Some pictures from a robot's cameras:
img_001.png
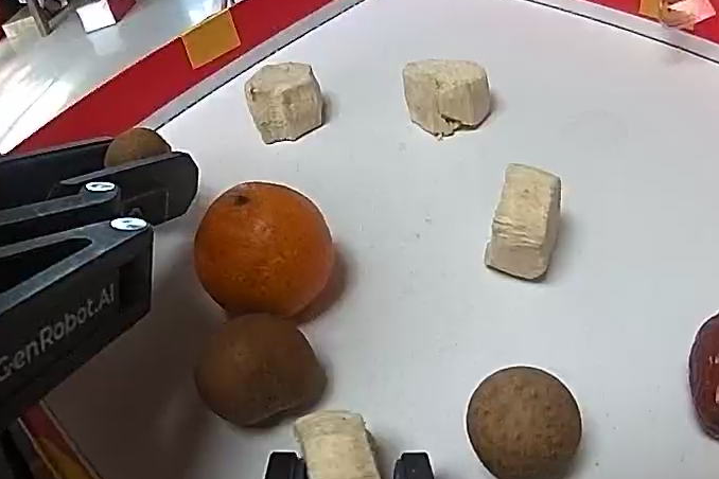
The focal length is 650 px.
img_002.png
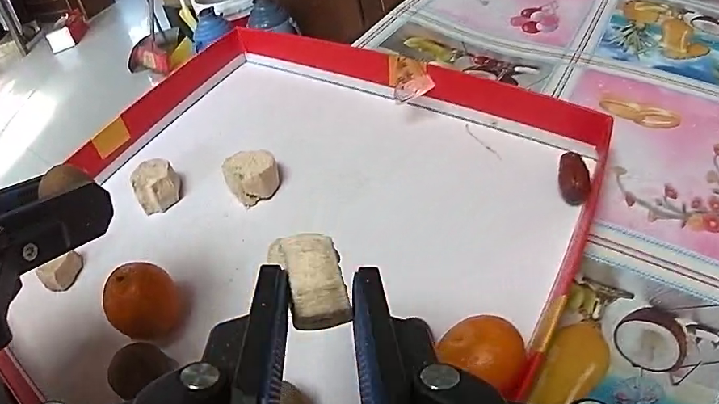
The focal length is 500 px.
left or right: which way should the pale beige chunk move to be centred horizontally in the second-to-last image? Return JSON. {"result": "left"}
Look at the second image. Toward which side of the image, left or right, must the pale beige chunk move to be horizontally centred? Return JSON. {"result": "right"}
